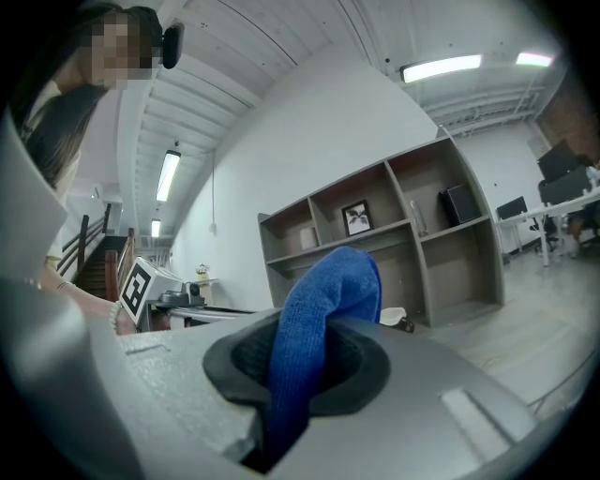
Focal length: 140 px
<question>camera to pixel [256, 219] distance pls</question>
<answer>102.0 cm</answer>
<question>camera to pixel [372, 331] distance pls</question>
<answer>6.5 cm</answer>
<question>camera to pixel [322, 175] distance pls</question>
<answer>70.9 cm</answer>
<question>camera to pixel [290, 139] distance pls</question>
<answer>86.2 cm</answer>
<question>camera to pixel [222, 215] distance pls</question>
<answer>136.5 cm</answer>
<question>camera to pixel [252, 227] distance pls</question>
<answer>104.2 cm</answer>
